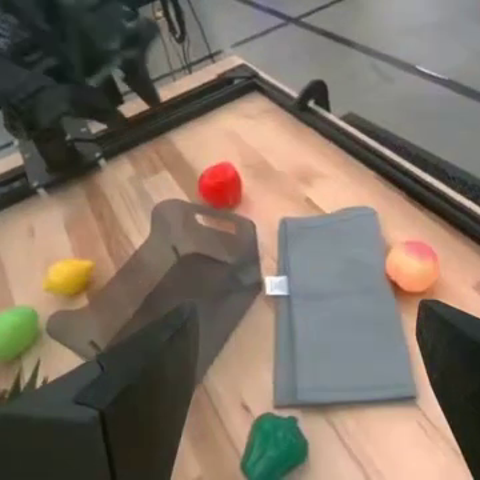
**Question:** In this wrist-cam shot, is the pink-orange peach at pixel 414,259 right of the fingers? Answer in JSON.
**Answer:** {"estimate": true}

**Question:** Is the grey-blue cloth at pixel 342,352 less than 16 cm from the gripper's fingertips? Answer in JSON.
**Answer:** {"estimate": false}

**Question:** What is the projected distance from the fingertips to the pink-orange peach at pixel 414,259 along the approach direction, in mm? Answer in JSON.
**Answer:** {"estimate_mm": 294}

